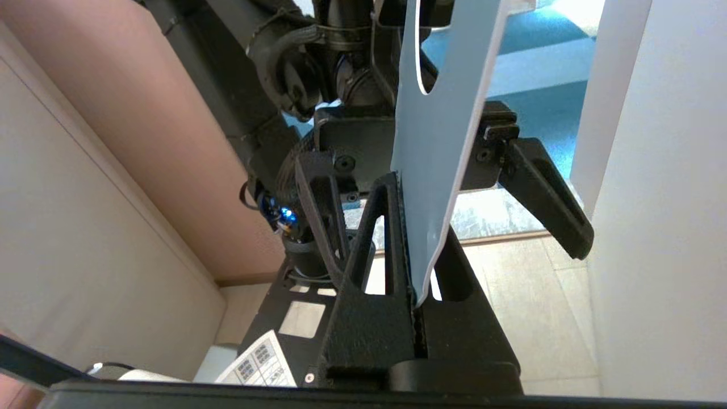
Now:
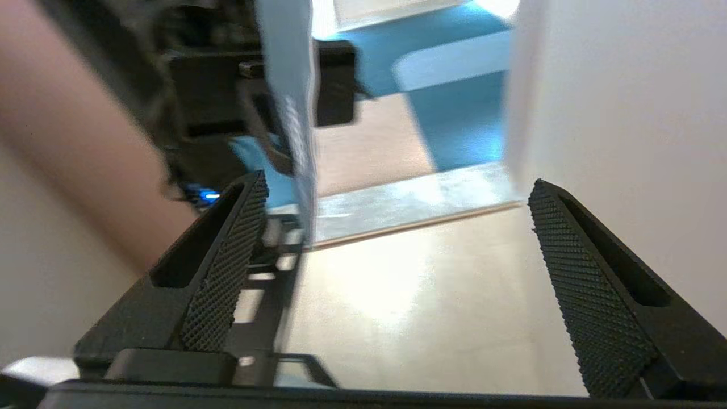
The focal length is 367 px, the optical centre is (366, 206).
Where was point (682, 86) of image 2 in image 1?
out of view
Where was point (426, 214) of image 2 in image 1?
[487, 231]
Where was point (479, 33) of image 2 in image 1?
[553, 40]
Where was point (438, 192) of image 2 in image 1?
[502, 209]
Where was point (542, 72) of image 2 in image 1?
[631, 93]
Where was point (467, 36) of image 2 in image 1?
[537, 44]
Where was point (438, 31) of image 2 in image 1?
[506, 38]
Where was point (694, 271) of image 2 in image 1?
out of view
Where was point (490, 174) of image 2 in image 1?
hidden
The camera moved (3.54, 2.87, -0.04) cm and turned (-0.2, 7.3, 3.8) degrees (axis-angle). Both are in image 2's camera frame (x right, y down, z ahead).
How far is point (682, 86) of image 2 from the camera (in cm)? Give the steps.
Match in image 1: out of view, so can't triangulate
Depth by eye ≈ 30.4 cm
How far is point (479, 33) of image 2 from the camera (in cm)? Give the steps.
Match in image 1: (553, 40)
Lens distortion: small
With the camera's turn undone = (553, 40) rotated by (0.2, -7.3, -3.8) degrees = (487, 37)
Shift in x = 487 − 479 = 8 px, too small to triangulate
Depth by eye ≈ 217.9 cm
